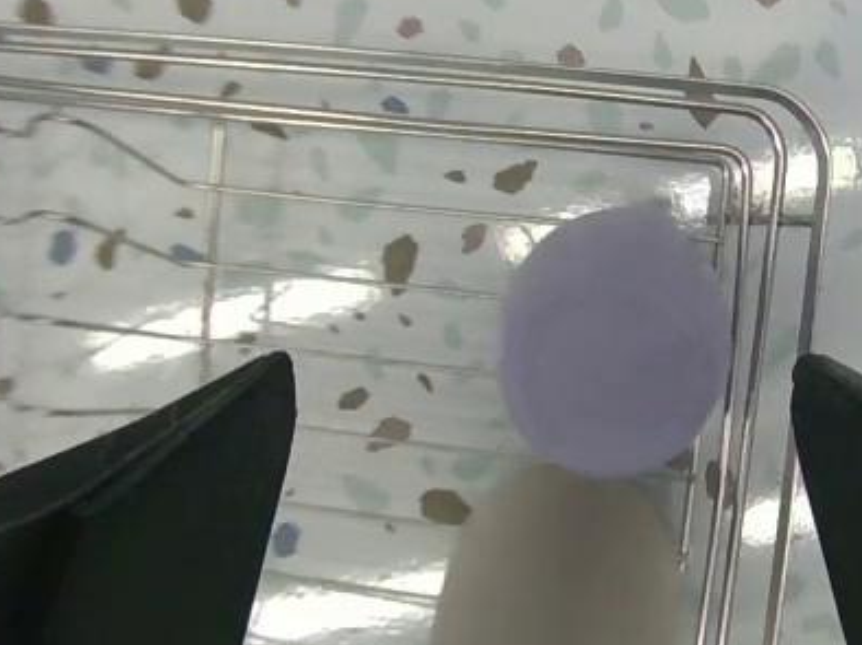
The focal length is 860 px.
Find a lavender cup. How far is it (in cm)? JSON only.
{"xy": [615, 315], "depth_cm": 20.8}
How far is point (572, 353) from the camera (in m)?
0.210
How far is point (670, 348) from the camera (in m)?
0.208
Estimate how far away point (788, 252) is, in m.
0.335
